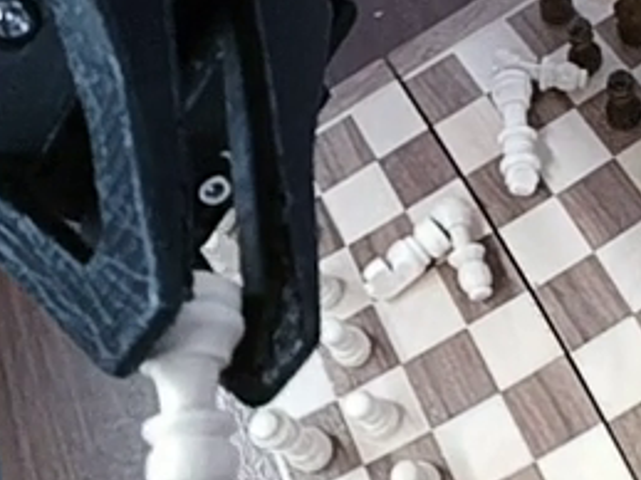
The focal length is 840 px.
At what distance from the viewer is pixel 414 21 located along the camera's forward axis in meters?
0.440

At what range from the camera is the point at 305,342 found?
0.348 feet

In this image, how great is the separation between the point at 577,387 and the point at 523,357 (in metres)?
0.025

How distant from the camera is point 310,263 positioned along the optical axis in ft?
0.364

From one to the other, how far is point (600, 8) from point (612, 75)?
0.058 meters

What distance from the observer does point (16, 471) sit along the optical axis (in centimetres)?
40.9

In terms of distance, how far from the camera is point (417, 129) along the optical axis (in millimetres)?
379

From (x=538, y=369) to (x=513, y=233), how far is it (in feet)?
0.190

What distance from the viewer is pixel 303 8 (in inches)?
5.67

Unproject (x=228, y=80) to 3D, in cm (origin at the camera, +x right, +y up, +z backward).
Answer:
(-1.5, 2.6, -13.5)

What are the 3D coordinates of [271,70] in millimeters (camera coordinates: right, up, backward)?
(-8, 26, -129)

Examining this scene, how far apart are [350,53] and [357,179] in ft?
0.324

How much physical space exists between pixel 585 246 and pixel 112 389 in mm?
236

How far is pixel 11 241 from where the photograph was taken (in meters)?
0.116

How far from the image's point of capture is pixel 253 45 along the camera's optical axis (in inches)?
5.22

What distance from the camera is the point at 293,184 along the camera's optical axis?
4.62 inches

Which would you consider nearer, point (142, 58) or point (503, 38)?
point (142, 58)

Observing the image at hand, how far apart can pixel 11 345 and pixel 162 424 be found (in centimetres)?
38.2

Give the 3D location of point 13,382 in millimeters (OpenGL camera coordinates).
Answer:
(-165, -81, -435)
